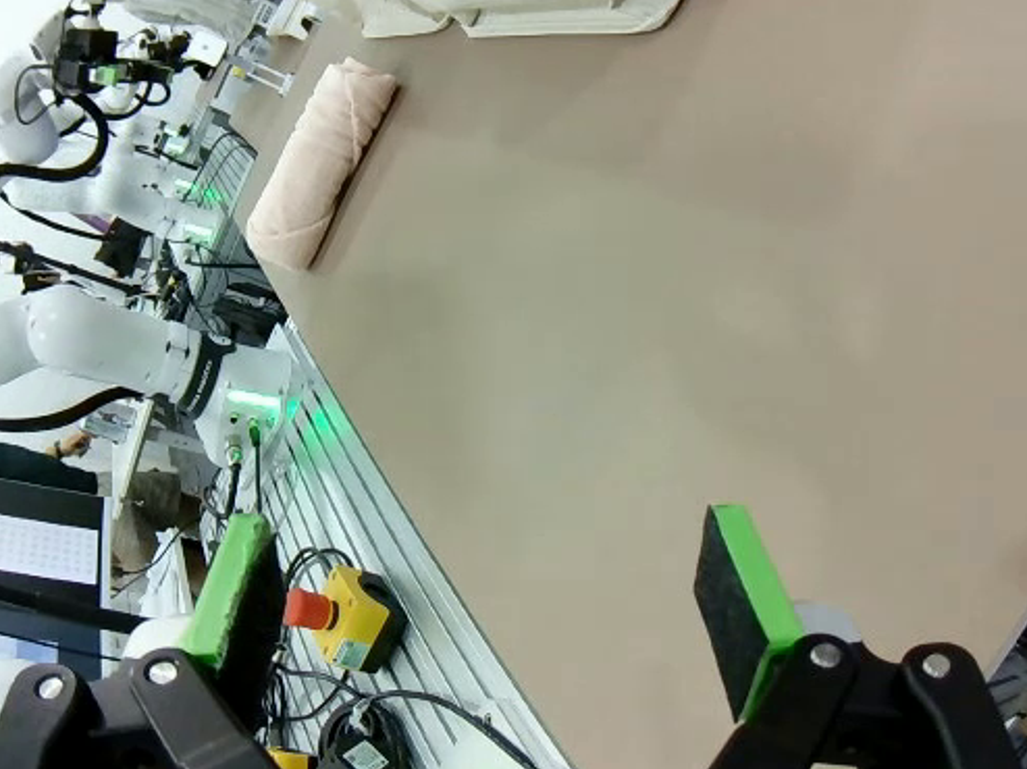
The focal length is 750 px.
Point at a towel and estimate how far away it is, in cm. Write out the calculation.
Pixel: (290, 221)
Edge pixels: (270, 262), (365, 66)
Span in the image = √((365 - 270)² + (262 - 66)²) = 218 px
True span ≈ 21.6 cm
Distance = focal length · true span / span in the image = 750 · 21.6 / 218 = 74.3 cm
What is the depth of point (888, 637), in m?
0.204
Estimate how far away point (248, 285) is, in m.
2.001
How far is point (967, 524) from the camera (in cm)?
19.6
